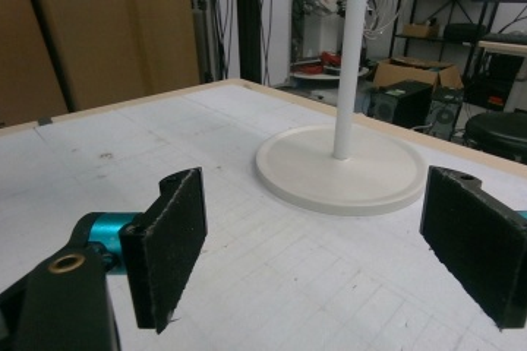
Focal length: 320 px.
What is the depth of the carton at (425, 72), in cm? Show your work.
Actual span ≈ 62.8 cm
Opposite edges: (377, 72), (459, 73)
Span in the image = √((459 − 377)² + (73 − 72)²) = 82 px
Depth = focal length × actual span / span in the image = 320 × 62.8 / 82 = 245.1 cm
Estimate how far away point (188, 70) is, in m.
2.05
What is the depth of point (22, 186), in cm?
35.2
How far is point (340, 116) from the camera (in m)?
0.36
